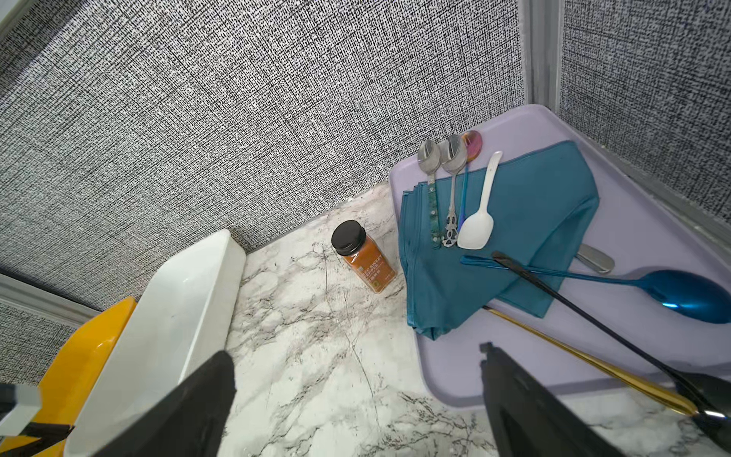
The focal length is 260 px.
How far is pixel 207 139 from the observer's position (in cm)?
48.3

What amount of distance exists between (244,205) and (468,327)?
1.642 feet

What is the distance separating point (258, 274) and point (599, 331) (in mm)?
537

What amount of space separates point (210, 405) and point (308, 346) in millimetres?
322

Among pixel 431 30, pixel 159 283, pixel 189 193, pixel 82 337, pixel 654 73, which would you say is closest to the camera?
pixel 654 73

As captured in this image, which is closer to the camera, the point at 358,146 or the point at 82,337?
the point at 358,146

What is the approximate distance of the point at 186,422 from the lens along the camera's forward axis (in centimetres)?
7.1

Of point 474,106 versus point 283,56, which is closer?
point 283,56

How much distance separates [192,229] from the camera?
61.3 cm

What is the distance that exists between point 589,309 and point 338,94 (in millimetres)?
438

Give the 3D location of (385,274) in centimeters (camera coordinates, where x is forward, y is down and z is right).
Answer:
(35.9, 6.9, 4.1)

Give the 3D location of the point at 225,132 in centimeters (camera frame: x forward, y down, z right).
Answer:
(47.7, -15.6, -24.4)

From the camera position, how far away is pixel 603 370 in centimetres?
21.6

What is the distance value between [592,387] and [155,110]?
671 millimetres

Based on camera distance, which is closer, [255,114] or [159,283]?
[255,114]

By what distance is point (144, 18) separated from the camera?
36.1cm

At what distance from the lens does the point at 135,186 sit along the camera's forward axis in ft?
1.746

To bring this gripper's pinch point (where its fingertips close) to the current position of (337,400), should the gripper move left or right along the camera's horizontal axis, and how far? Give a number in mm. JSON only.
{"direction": "left", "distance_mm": 23}

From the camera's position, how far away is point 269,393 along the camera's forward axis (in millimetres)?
365

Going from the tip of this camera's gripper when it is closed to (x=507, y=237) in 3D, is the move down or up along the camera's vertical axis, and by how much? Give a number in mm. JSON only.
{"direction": "up", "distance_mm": 33}

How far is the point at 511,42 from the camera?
1.387 feet

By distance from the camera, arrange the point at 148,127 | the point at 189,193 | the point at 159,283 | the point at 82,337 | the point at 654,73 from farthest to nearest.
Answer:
the point at 82,337 → the point at 159,283 → the point at 189,193 → the point at 148,127 → the point at 654,73

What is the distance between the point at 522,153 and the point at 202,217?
25.59 inches

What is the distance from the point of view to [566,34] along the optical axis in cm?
37.6

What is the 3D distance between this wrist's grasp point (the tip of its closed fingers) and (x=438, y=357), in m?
0.230

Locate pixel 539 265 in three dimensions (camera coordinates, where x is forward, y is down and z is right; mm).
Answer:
(283, 45, 204)

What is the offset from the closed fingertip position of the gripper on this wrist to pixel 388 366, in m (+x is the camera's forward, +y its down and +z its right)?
(0.212, 0.112, 0.038)
